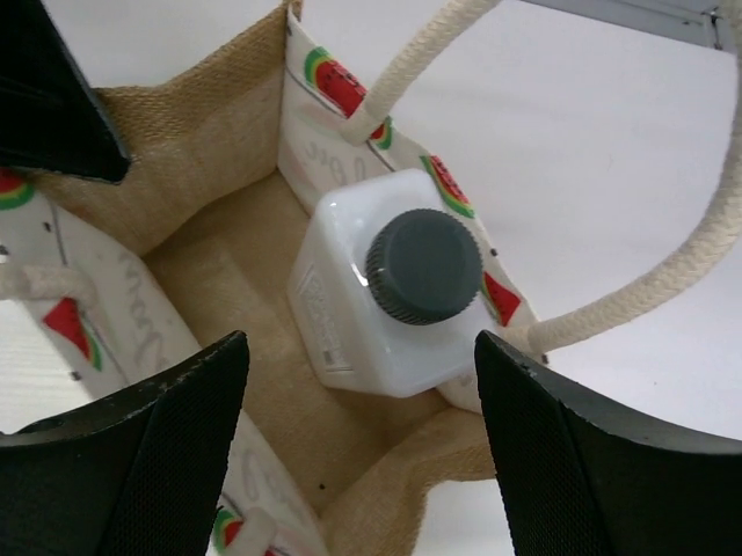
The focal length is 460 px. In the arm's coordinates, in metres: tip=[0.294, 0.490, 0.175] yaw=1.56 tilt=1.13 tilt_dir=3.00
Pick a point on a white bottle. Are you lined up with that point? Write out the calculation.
White bottle: at (387, 304)
Where the gripper would land if it went straight down: (352, 345)
Error right in the picture ~ 0.005 m
Error up in the picture ~ 0.011 m
Picture right, in the arm's axes = (cos(yaw), sin(yaw)) = (cos(1.56), sin(1.56)) = (0.011, 1.000)
Picture up, in the arm's axes = (-sin(yaw), cos(yaw)) = (-1.000, 0.011)
Move = error right * picture right + error up * picture up = 0.005 * (0.011, 1.000) + 0.011 * (-1.000, 0.011) = (-0.011, 0.005) m
Target = tip + move = (0.294, 0.490) + (-0.011, 0.005) = (0.283, 0.495) m
Length of the move = sqrt((-0.011)**2 + 0.005**2) = 0.012 m
Lined up (within 0.02 m)? 0.012 < 0.02, so yes
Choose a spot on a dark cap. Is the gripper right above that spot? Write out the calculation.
Dark cap: at (423, 261)
Where the gripper would land if it went straight down: (352, 345)
Error right in the picture ~ 0.014 m
Error up in the picture ~ 0.023 m
Picture right, in the arm's axes = (cos(yaw), sin(yaw)) = (cos(1.56), sin(1.56)) = (0.011, 1.000)
Picture up, in the arm's axes = (-sin(yaw), cos(yaw)) = (-1.000, 0.011)
Move = error right * picture right + error up * picture up = 0.014 * (0.011, 1.000) + 0.023 * (-1.000, 0.011) = (-0.023, 0.014) m
Target = tip + move = (0.294, 0.490) + (-0.023, 0.014) = (0.271, 0.504) m
Length of the move = sqrt((-0.023)**2 + 0.014**2) = 0.027 m
Lined up (within 0.02 m)? 0.027 >= 0.02, so no
